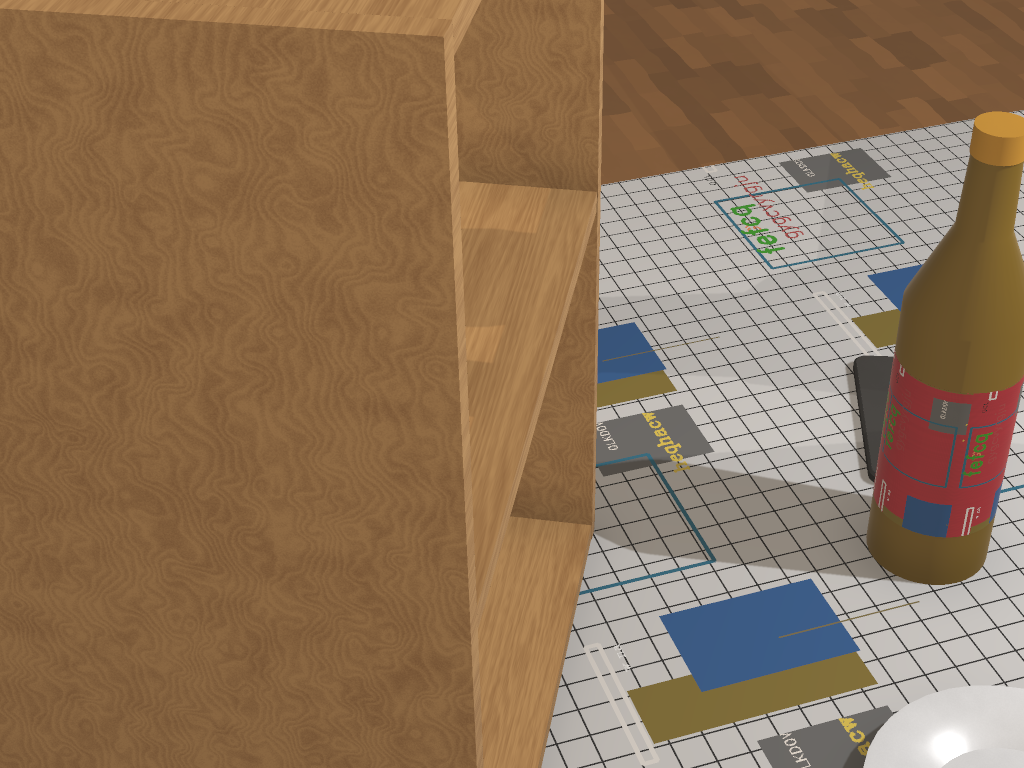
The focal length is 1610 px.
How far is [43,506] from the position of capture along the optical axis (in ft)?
2.038

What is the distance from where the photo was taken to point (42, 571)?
2.111 ft

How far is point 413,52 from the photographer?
47.7cm

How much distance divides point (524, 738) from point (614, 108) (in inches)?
103.94

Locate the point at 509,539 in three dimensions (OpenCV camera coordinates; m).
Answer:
(-0.002, 0.100, 1.028)

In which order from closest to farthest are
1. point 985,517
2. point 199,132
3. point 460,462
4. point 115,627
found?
point 199,132 → point 460,462 → point 115,627 → point 985,517

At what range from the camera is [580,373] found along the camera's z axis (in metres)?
0.967

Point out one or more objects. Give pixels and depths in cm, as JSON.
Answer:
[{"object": "bottle", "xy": [956, 378], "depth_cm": 91.2}]

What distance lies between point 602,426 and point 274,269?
0.627 m

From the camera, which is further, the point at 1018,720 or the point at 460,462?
the point at 1018,720

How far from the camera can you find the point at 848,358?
120.2 cm

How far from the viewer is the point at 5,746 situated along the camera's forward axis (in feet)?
2.352

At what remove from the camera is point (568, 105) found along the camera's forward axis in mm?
863

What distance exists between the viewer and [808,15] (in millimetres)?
3775

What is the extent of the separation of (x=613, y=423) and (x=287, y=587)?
54.7cm

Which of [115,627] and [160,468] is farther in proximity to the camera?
[115,627]

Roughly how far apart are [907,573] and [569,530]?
0.214 metres

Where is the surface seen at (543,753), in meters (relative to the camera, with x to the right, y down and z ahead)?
(0.018, 0.207, 0.898)
